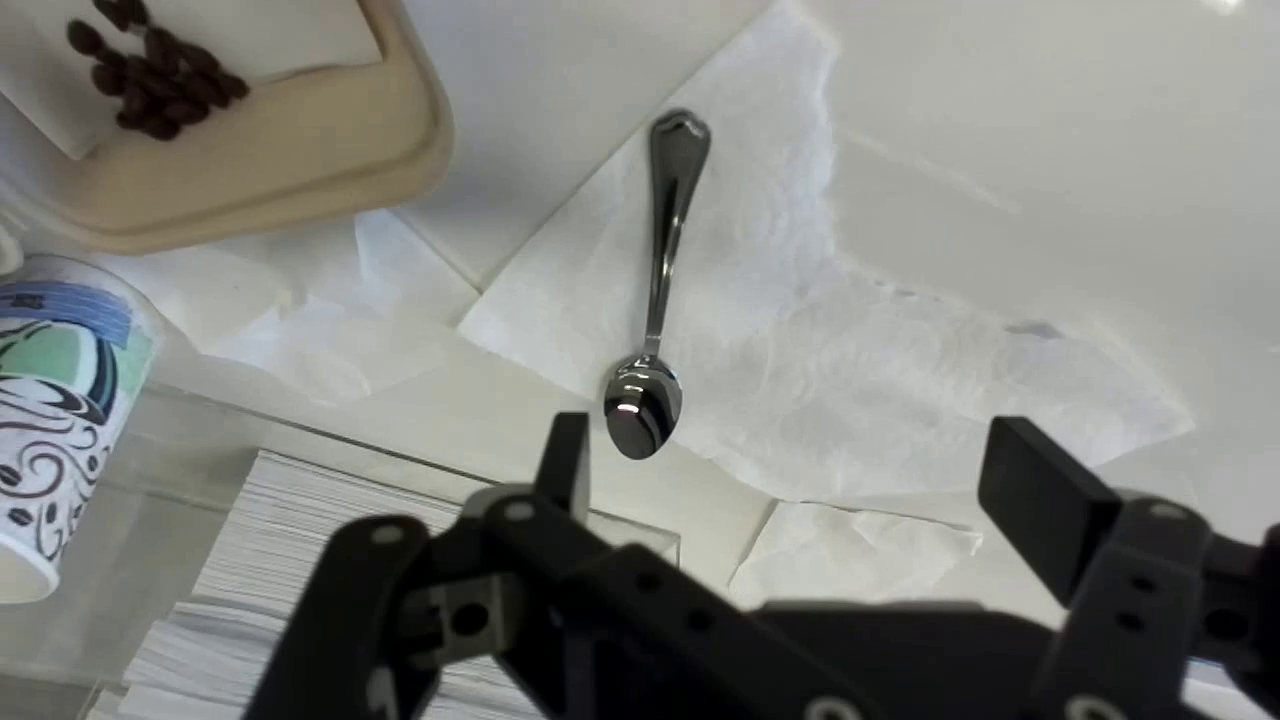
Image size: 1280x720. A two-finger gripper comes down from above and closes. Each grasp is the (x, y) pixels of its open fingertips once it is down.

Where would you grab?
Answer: [[582, 390], [704, 401]]

